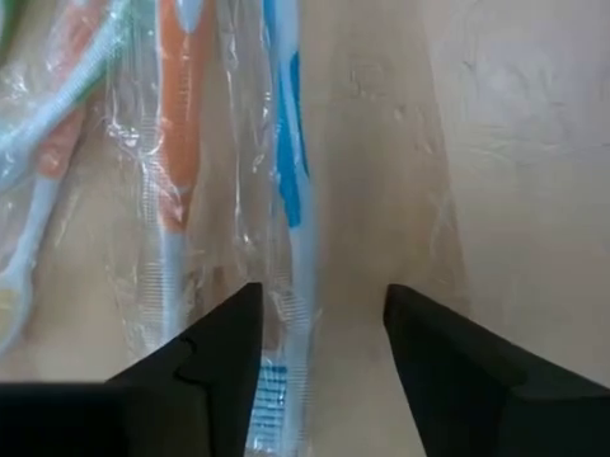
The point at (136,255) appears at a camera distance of 12 cm.
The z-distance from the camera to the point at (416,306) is 9 cm.
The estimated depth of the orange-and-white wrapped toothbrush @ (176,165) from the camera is 11 cm.
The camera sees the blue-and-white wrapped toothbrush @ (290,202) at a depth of 11 cm.
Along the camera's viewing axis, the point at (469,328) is 8 cm out.
